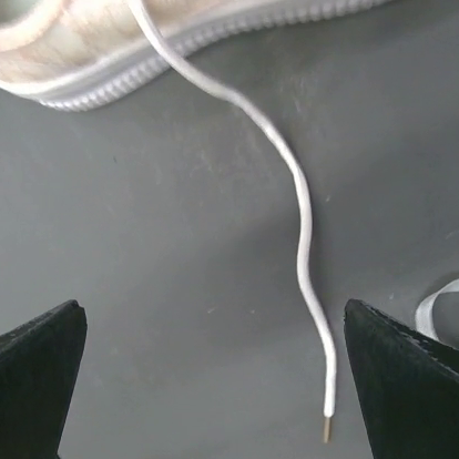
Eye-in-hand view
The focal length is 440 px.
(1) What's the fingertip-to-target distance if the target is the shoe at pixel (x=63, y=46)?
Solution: The shoe at pixel (x=63, y=46) is 4.4 inches away.
